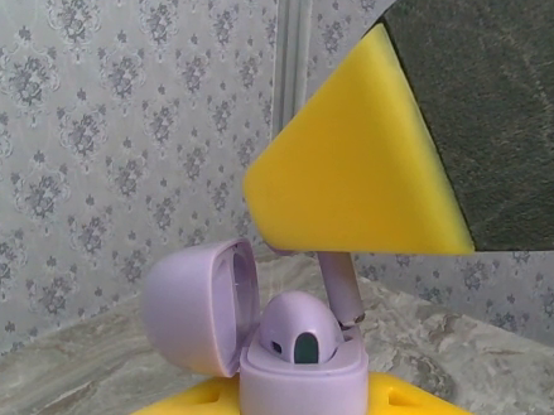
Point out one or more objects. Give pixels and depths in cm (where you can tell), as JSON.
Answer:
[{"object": "lavender earbud", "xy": [341, 284]}, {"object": "lid", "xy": [193, 303], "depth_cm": 8.2}]

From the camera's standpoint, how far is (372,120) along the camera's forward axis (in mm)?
68

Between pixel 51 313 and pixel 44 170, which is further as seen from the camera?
pixel 51 313

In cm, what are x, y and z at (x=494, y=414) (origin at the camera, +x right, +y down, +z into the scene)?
(22.9, 21.8, 50.9)

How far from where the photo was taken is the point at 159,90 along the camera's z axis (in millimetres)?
672

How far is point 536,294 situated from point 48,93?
697 mm

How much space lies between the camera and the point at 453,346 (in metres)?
0.62

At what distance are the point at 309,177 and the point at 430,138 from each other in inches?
0.74

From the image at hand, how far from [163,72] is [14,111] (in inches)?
8.10

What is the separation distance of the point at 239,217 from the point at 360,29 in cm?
37.0

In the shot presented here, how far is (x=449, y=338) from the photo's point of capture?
2.099 ft

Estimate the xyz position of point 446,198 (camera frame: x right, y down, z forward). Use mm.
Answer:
(23, -1, 67)

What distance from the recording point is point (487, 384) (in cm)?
55.6

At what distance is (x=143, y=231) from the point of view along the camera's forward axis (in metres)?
0.71

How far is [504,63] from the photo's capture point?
6.3 cm

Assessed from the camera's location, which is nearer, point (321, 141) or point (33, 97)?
point (321, 141)

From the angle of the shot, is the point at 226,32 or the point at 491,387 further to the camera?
the point at 226,32

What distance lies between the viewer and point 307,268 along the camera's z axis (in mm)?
817
